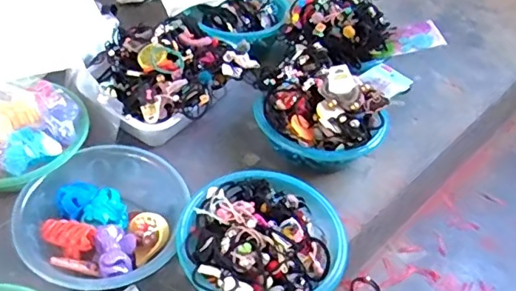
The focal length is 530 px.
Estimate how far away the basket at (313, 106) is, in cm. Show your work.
Opposite edges: (269, 70), (373, 149)
Real size ~ 22.8 cm
Size in pixels = sqrt((373 - 269)**2 + (149 - 70)**2) = 131 px
Distance = focal length * real size / size in pixels = 530 * 22.8 / 131 = 92.2 cm
